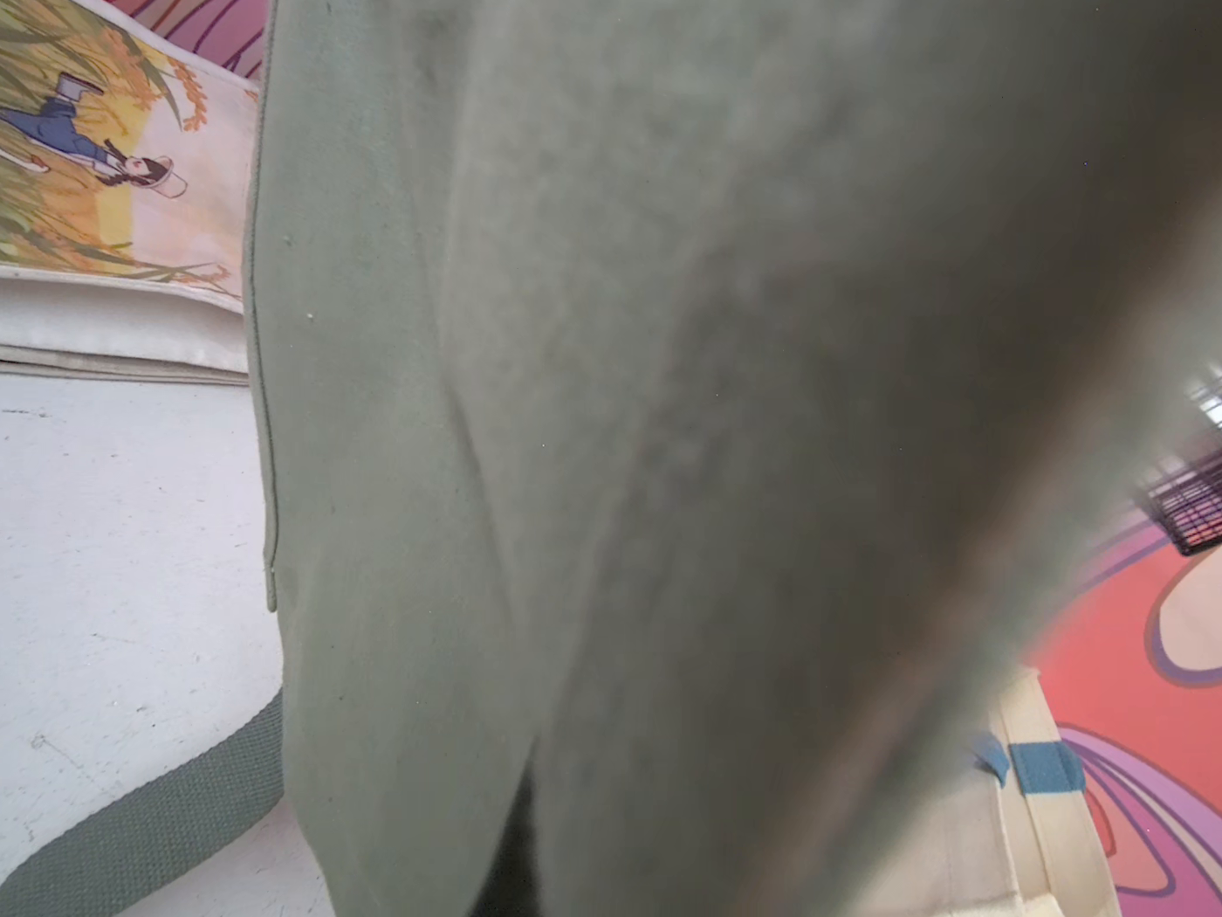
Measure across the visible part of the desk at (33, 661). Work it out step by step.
Real size ≈ 22.6 cm
Edge pixels: (33, 376), (33, 852)
Size in the image = 852 - 376 = 476 px
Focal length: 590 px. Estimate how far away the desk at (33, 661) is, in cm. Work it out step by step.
Depth = focal length × real size / size in the image = 590 × 22.6 / 476 = 28.0 cm
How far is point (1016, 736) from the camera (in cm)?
42.9
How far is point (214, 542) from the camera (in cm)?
34.7
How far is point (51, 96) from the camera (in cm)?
40.8
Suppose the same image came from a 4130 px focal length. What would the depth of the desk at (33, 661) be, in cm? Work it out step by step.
Depth = focal length × real size / size in the image = 4130 × 22.6 / 476 = 196.1 cm
